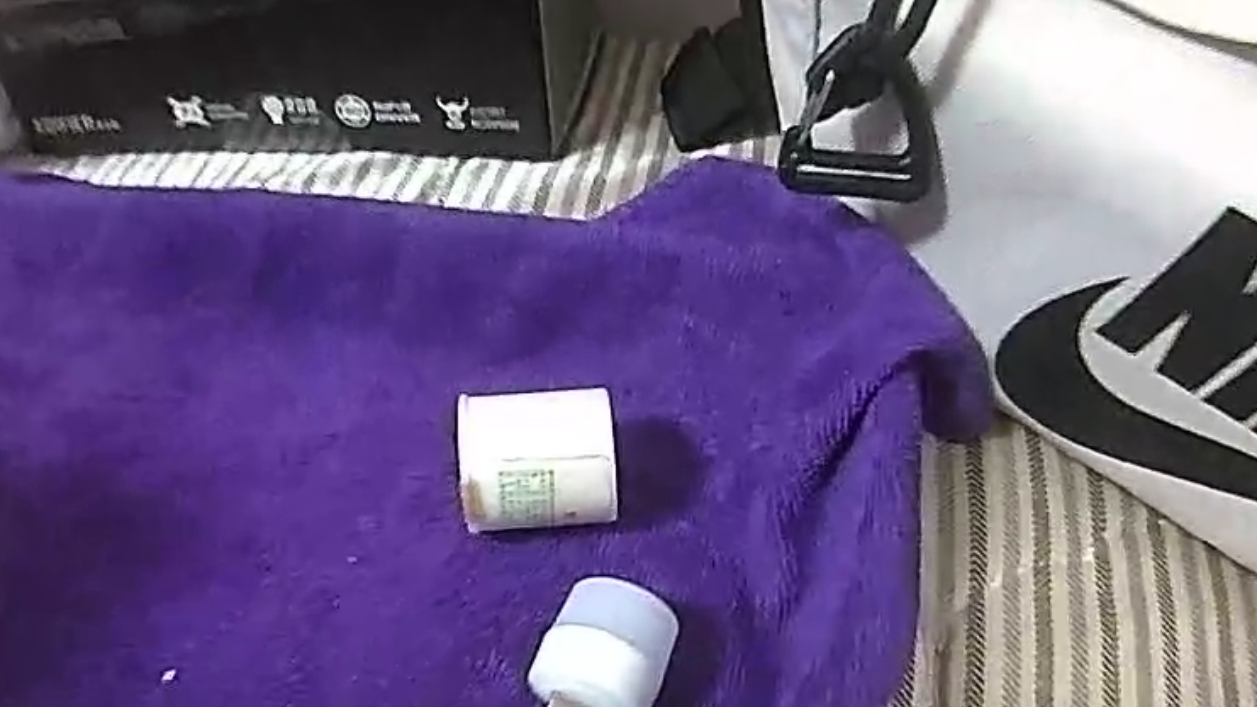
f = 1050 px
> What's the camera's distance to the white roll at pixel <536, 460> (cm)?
approximately 20.8 cm
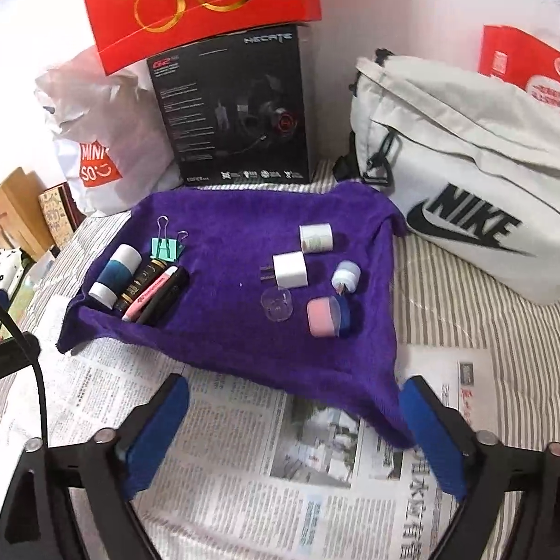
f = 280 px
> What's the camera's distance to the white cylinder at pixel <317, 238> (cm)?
approximately 27.9 cm
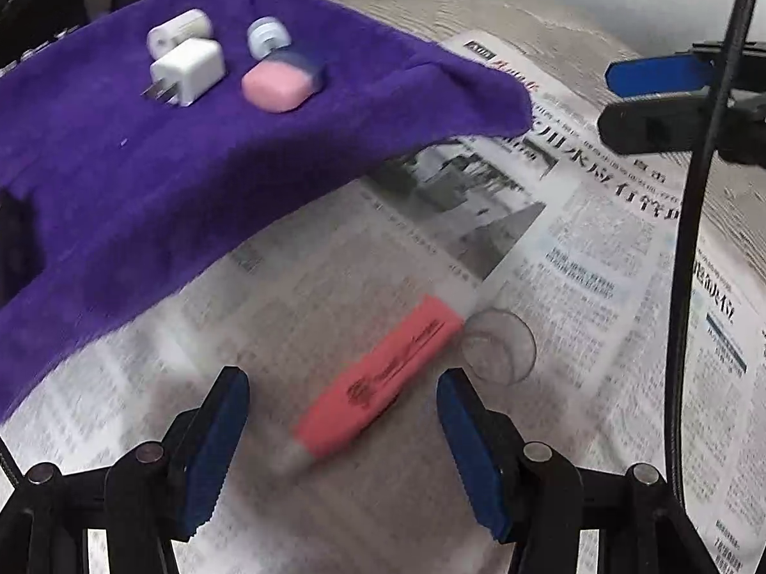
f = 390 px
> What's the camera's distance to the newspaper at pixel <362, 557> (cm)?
approximately 9.6 cm
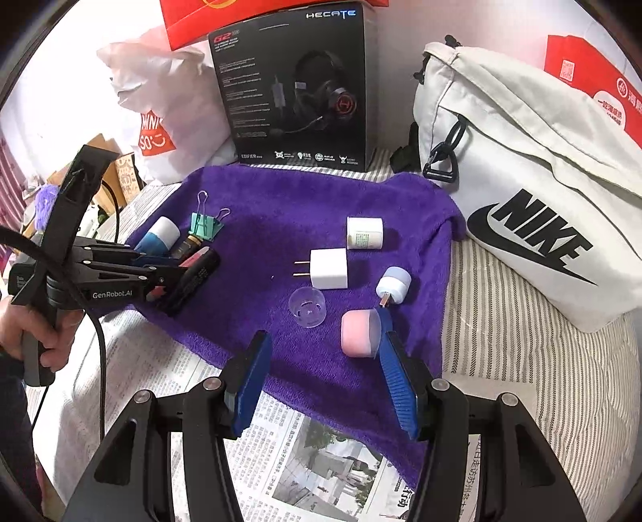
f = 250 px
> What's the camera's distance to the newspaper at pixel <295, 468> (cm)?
approximately 12.7 cm
